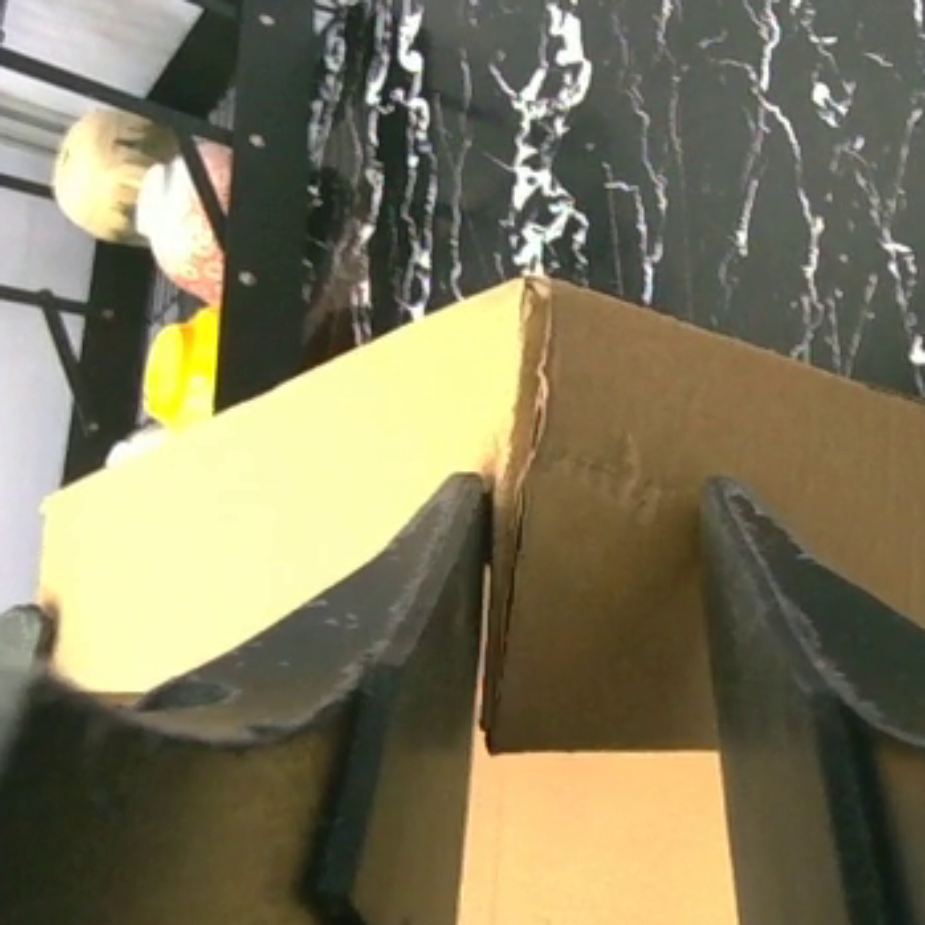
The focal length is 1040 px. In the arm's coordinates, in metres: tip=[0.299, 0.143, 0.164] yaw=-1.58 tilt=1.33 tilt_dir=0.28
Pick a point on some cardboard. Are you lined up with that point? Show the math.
Cardboard: pixel (595, 409)
Where the gripper would land if lowered vertically: (597, 501)
Offset right in the picture ≈ 0.011 m
Offset up in the picture ≈ 0.010 m
Picture right, in the arm's axes = (cos(yaw), sin(yaw)) = (cos(-1.58), sin(-1.58)) = (-0.009, -1.000)
Picture up, in the arm's axes = (-sin(yaw), cos(yaw)) = (1.000, -0.009)
Move = offset right × picture right + offset up × picture up = 0.011 × (-0.009, -1.000) + 0.010 × (1.000, -0.009) = (0.010, -0.011) m
Target = tip + move = (0.299, 0.143) + (0.010, -0.011) = (0.309, 0.132) m
Distance to move = √(0.010² + (-0.011)²) = 0.015 m
Lined up (within 0.02 m)? 0.015 < 0.02, so yes
